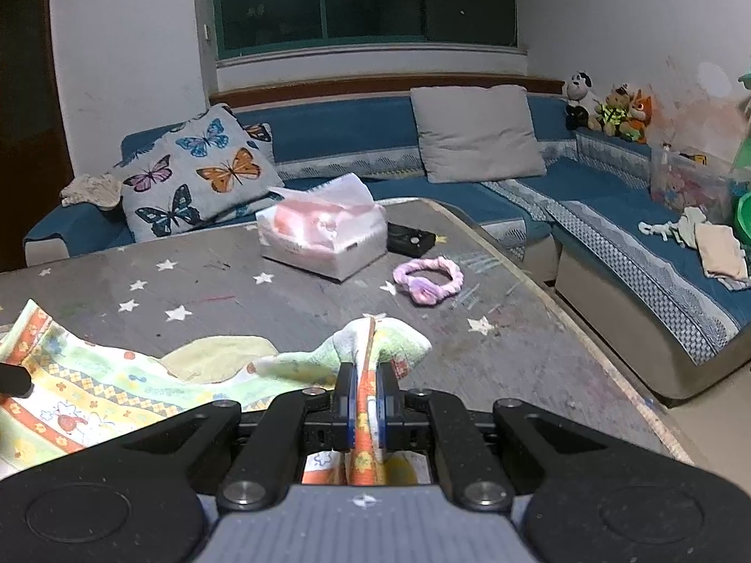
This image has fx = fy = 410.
What's the depth of the blue sofa near (612, 223) in this frame?
(A) 269.9 centimeters (B) 123.6 centimeters
Answer:
B
What's the depth of the small black box near (411, 240) in this frame?
(A) 75.1 centimeters (B) 44.4 centimeters
Answer:
B
What's the depth of the pink tissue pack near (323, 232) in this frame?
(A) 58.0 centimeters (B) 84.5 centimeters (C) 39.8 centimeters
Answer:
C
Figure out the length of the pink tissue pack near (323, 232).
(A) 14.7 centimeters (B) 27.5 centimeters
Answer:
A
